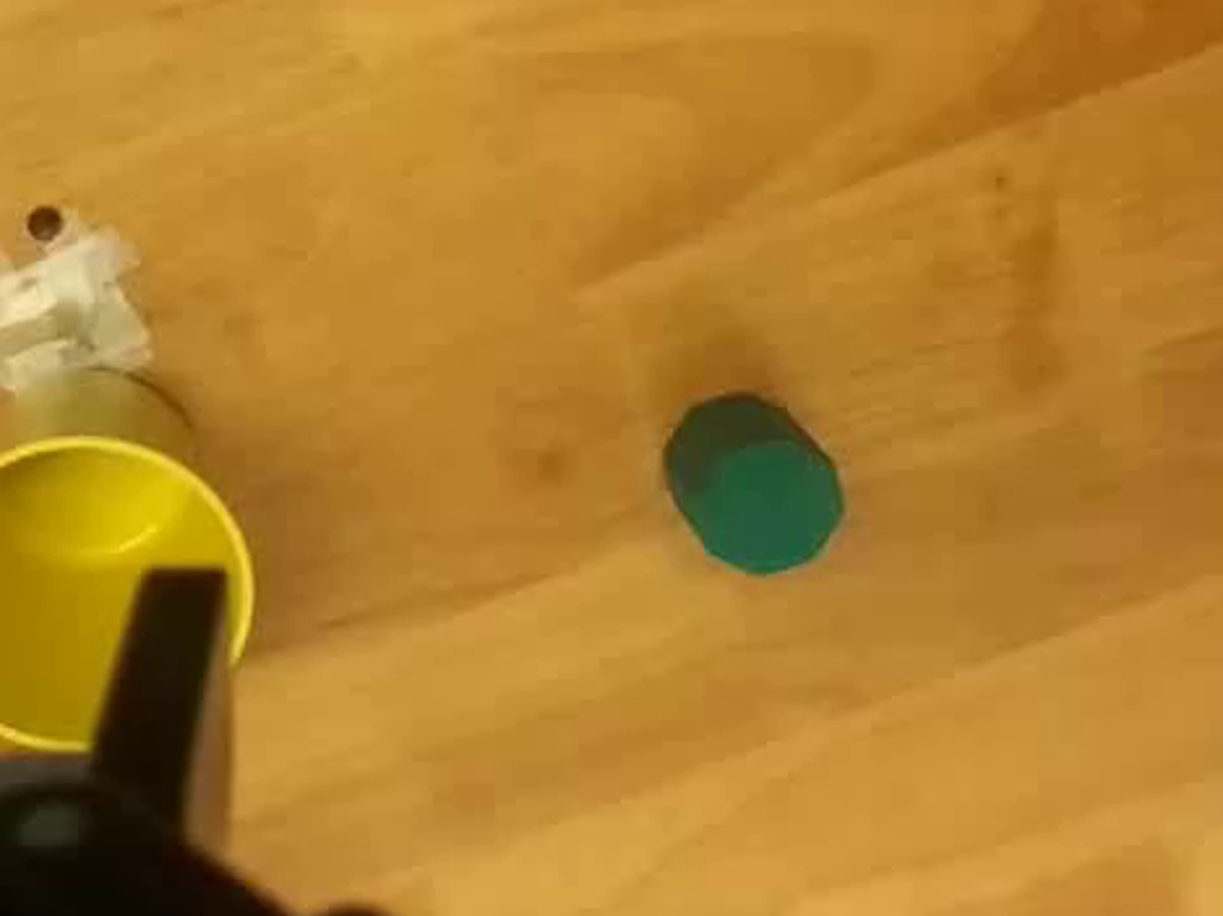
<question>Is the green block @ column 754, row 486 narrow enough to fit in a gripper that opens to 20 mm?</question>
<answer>no</answer>
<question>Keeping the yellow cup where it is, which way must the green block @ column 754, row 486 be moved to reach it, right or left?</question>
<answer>left</answer>
